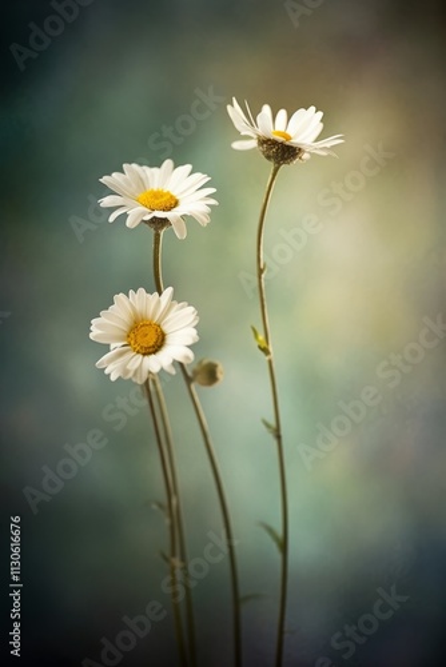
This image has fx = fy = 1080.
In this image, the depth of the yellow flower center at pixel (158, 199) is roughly 41.3 centimetres.
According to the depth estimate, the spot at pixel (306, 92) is 46.6 centimetres from the camera.
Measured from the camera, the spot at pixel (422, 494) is 47.1 centimetres away.
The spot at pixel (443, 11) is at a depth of 47.9 centimetres.
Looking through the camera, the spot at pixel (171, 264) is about 45.3 centimetres away.
